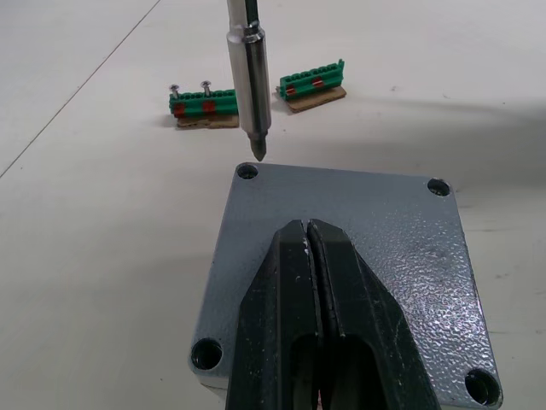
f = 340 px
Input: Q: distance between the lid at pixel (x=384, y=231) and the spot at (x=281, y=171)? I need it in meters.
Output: 0.041 metres.
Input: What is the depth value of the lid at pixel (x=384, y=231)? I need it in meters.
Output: 0.106 metres.
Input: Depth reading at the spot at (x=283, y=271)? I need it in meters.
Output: 0.070 metres.
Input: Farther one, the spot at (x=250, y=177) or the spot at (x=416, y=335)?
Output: The spot at (x=250, y=177).
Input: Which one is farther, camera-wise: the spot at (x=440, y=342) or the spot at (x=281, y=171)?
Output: The spot at (x=281, y=171).
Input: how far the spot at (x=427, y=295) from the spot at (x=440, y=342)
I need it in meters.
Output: 0.013 metres.
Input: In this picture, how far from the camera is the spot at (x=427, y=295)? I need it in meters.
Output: 0.092 metres.
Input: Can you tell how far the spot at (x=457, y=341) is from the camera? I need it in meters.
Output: 0.084 metres.
